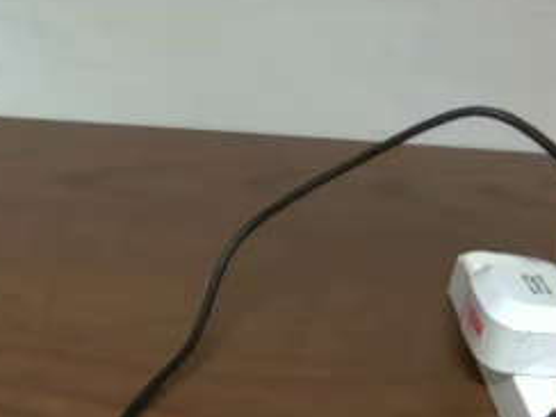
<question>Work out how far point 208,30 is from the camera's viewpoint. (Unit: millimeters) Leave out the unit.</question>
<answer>580</answer>
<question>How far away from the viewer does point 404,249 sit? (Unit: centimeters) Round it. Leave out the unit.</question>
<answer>48</answer>
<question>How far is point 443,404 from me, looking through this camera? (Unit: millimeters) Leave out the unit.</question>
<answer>358</answer>
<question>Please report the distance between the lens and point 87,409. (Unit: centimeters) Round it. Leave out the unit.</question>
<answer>32</answer>
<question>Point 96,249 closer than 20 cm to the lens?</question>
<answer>no</answer>
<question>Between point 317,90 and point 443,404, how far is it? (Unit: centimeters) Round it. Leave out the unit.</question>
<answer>31</answer>
